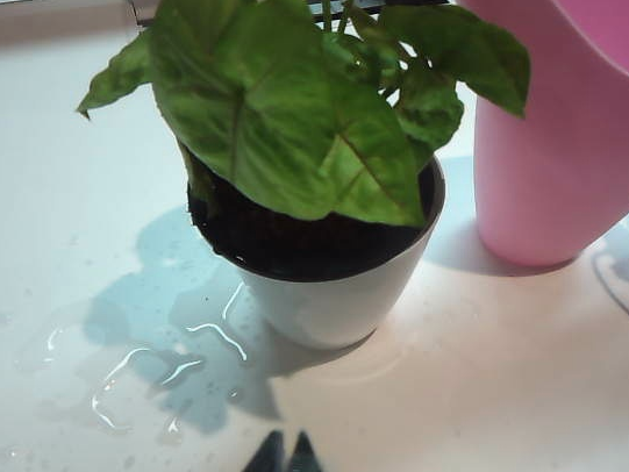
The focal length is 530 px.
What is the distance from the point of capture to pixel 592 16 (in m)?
0.330

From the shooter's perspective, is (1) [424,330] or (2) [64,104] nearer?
(1) [424,330]

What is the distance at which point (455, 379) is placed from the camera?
13.75 inches

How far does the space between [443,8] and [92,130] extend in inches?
15.47

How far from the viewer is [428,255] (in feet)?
1.360

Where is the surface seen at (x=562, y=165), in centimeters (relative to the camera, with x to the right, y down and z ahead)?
(14.4, -4.1, 30.1)

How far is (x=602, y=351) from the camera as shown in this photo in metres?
0.361

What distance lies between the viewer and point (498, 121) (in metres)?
0.314

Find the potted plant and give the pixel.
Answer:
(308, 183)

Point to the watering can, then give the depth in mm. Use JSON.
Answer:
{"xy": [574, 135], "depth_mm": 280}

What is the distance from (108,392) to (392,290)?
197mm

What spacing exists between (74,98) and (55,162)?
0.091 m

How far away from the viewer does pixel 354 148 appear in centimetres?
17.0

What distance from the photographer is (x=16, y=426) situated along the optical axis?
335 mm

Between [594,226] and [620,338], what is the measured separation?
0.286ft

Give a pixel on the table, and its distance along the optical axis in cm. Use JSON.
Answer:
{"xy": [516, 427], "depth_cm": 32.9}

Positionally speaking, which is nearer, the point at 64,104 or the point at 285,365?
the point at 285,365

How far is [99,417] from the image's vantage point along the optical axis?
33.8cm

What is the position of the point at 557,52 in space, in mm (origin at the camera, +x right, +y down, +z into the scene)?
(117, -88, 251)

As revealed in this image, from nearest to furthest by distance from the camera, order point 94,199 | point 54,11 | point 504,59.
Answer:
point 504,59, point 94,199, point 54,11
